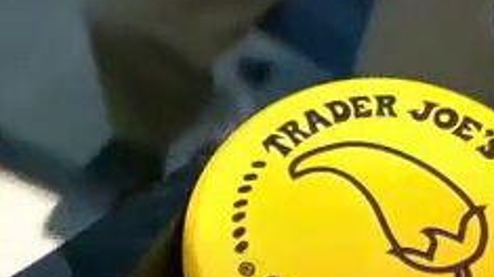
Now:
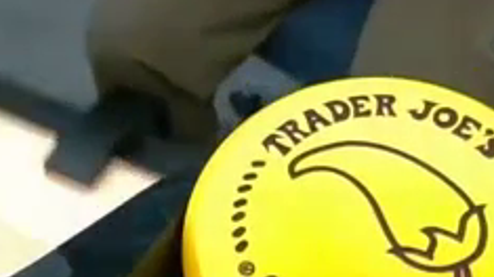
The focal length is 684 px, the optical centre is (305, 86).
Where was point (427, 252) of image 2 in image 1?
moved
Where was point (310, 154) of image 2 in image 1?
moved
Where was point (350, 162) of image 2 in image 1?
moved
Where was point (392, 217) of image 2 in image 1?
moved
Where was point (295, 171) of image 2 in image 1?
moved
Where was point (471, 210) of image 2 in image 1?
moved
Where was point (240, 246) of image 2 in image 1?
moved
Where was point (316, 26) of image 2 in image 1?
[314, 9]
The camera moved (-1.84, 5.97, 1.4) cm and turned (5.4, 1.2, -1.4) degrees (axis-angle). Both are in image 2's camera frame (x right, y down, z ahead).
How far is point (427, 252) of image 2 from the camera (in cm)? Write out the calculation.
Same point in image 1: it moved, so can't triangulate
Depth ≈ 7.5 cm
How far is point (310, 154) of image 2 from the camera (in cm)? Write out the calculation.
Same point in image 1: it moved, so can't triangulate
Depth ≈ 8.5 cm
